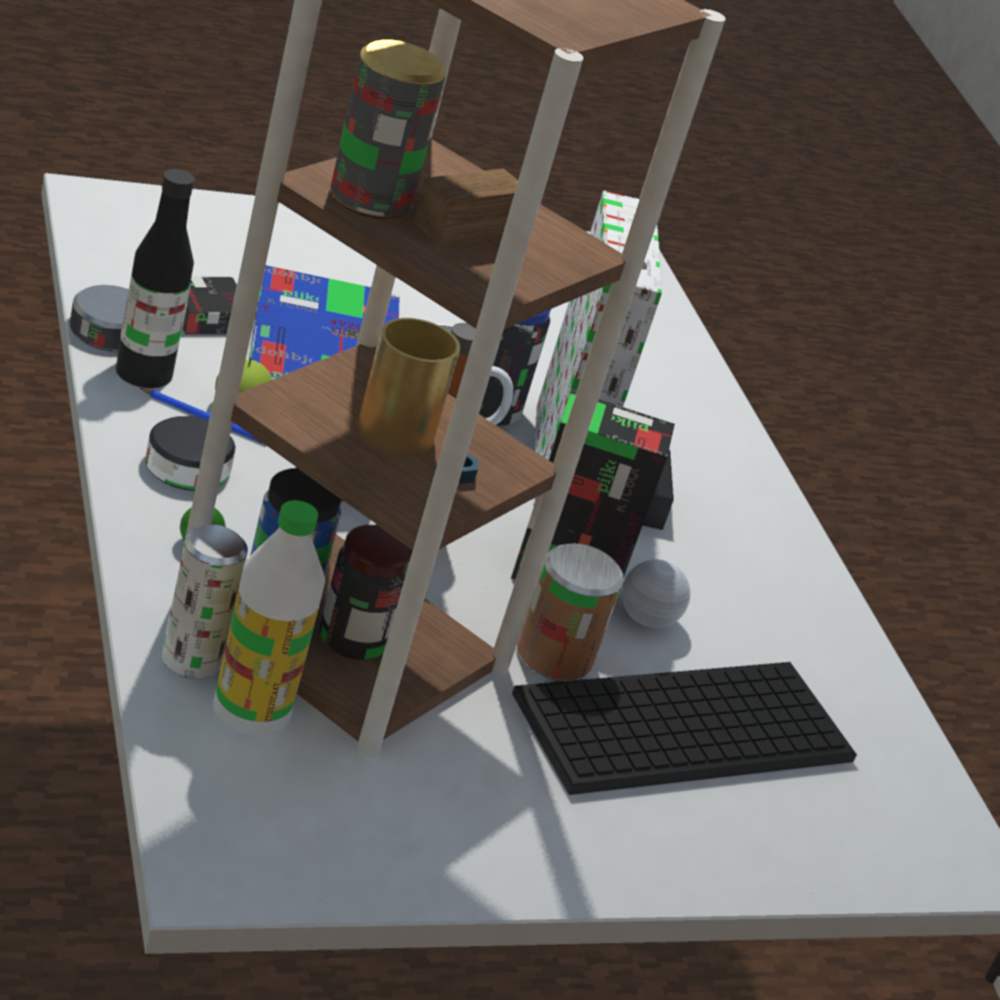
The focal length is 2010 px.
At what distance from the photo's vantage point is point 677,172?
201.49 inches

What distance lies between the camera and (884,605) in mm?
3760

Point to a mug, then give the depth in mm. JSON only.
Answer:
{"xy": [408, 386], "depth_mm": 1641}

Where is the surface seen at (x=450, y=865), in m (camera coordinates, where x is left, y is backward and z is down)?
(0.040, -1.630, 0.296)

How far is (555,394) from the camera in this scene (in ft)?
6.889

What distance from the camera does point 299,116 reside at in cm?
482.8

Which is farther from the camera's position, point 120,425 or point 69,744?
point 69,744

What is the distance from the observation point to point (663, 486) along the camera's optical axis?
2093mm

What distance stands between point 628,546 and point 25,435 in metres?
1.865

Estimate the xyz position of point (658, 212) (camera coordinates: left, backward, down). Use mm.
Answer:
(-124, -1576, -225)

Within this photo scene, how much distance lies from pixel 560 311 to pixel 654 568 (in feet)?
1.928

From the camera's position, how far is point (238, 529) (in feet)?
6.302

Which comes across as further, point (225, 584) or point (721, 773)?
point (721, 773)

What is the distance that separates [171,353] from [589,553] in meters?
0.516

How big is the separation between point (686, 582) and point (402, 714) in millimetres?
346

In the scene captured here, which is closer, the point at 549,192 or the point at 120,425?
the point at 120,425

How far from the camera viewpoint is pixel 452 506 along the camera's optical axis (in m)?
1.639

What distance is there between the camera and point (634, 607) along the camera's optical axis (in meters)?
1.928

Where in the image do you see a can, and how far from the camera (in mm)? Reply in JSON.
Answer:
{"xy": [387, 129], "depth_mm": 1506}
